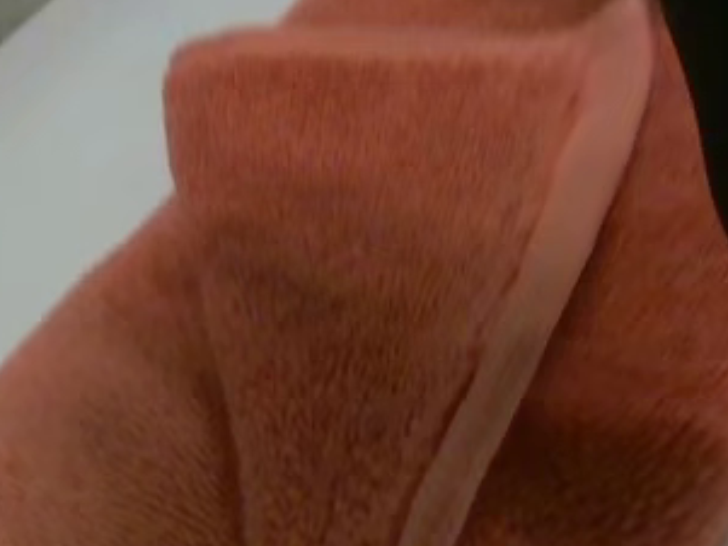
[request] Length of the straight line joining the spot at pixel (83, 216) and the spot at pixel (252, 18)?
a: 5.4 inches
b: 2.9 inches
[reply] a
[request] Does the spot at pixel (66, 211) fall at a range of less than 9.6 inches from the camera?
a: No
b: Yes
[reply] a
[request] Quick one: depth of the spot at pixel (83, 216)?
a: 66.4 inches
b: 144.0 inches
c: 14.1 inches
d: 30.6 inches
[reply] c
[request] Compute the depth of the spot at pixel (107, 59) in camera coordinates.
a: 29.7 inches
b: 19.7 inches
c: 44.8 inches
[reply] b
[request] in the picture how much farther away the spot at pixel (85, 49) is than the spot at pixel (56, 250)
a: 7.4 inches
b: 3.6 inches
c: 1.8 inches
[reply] a
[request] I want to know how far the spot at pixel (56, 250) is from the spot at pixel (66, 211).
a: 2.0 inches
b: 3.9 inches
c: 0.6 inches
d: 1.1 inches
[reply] d
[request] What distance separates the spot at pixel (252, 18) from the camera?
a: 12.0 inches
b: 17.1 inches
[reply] b
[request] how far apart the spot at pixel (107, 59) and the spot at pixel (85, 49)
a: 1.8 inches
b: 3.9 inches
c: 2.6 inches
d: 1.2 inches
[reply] a
